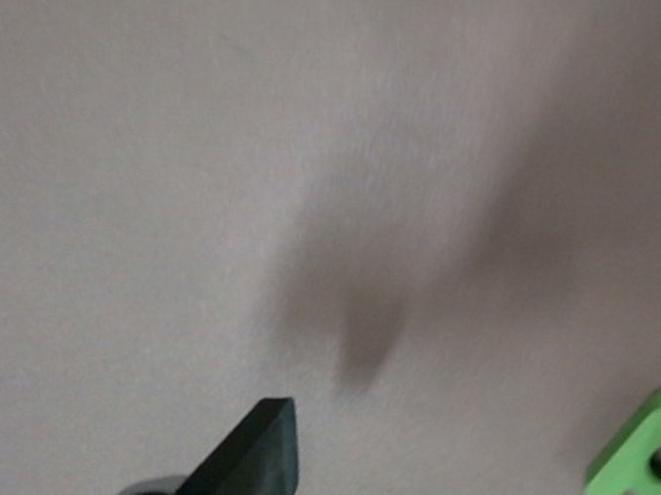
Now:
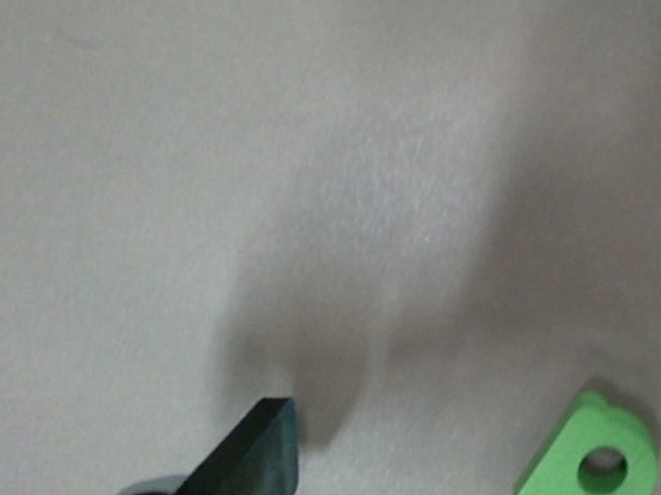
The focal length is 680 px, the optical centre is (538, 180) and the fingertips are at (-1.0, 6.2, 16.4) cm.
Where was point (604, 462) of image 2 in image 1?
out of view
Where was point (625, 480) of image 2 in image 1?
out of view
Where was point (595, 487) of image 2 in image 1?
[660, 476]
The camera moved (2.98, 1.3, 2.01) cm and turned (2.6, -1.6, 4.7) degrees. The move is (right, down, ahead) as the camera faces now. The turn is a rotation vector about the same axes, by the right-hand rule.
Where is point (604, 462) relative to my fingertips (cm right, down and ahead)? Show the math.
Same point in image 1: out of view, so can't triangulate
Depth by eye ≈ 15.2 cm
Right of the camera = (x - centre x) × depth / focal length = (604 - 538) × 15.2 / 680 = 1.5 cm
Down from the camera = (y - centre y) × depth / focal length = (462 - 180) × 15.2 / 680 = 6.3 cm
From the fingertips = (right, down, depth) - fingertips = (1.5, 6.3, 15.2) - (-1.0, 6.2, 16.4) = (2.5, 0.1, -1.2) cm
Is that point where the fingertips would close? maybe
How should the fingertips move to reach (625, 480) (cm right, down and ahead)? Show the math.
Same point in image 1: out of view, so can't triangulate
Depth by eye ≈ 14.7 cm
Right of the camera = (x - centre x) × depth / focal length = (625 - 538) × 14.7 / 680 = 1.9 cm
Down from the camera = (y - centre y) × depth / focal length = (480 - 180) × 14.7 / 680 = 6.5 cm
From the fingertips = (right, down, depth) - fingertips = (1.9, 6.5, 14.7) - (-1.0, 6.2, 16.4) = (2.9, 0.3, -1.7) cm
Is that point where the fingertips would close? maybe
